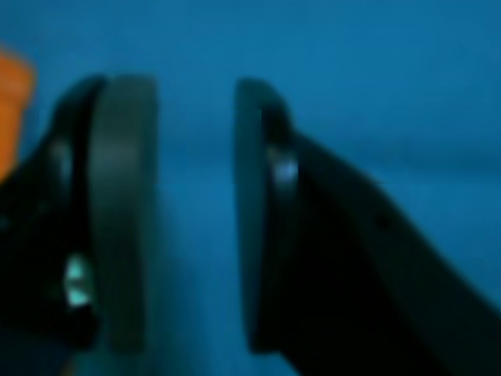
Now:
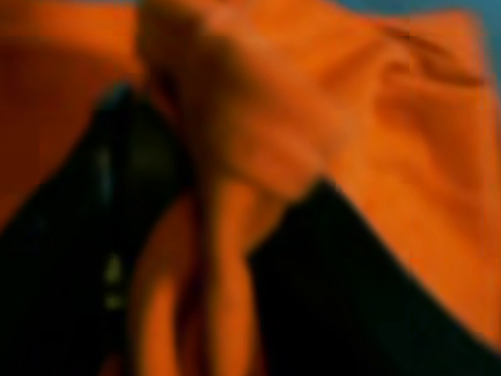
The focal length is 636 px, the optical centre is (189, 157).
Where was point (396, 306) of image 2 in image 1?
on the gripper
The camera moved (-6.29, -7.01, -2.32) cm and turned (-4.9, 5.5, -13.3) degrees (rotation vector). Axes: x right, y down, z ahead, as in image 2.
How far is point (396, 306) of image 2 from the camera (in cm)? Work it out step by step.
Same point in image 1: it moves with the camera, so can't triangulate
Depth: about 6.7 cm
